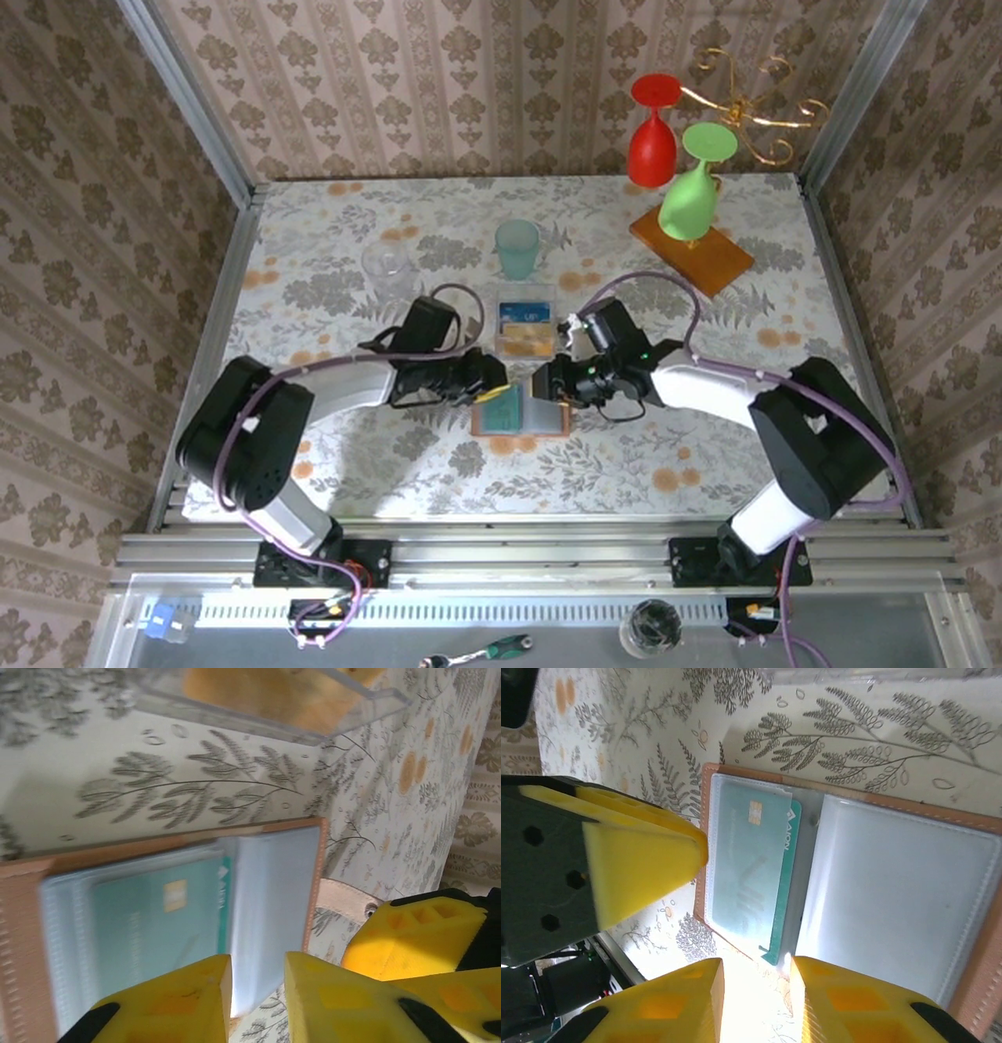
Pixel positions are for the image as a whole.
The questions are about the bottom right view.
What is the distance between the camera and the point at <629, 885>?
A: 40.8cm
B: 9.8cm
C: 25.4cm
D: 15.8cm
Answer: B
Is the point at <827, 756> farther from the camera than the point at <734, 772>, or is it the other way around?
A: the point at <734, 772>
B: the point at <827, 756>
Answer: A
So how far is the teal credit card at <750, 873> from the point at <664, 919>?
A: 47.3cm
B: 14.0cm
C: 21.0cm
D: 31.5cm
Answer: B
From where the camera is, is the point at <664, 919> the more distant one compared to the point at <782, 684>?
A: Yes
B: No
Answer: A
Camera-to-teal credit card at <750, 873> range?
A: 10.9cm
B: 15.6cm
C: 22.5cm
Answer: B
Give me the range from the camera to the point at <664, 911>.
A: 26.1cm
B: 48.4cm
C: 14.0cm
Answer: A
